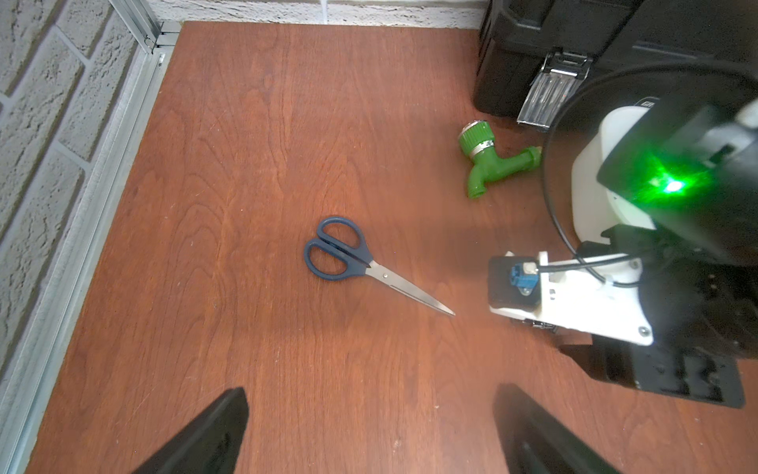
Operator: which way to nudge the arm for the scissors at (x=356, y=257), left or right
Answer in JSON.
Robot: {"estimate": "left"}
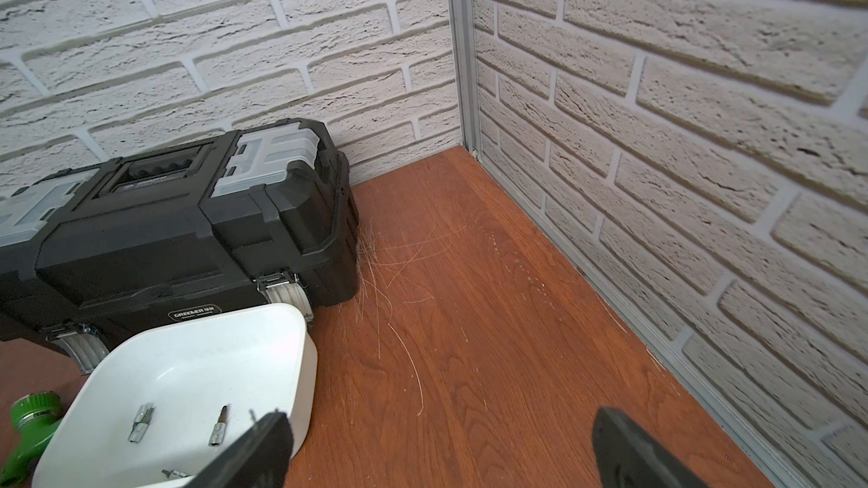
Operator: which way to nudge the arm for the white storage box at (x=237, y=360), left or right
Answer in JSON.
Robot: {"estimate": "left"}
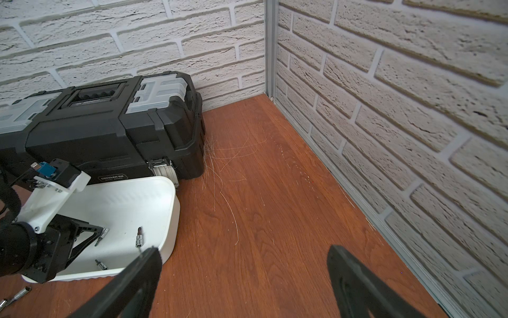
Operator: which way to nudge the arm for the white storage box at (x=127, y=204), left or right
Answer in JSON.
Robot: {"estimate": "left"}
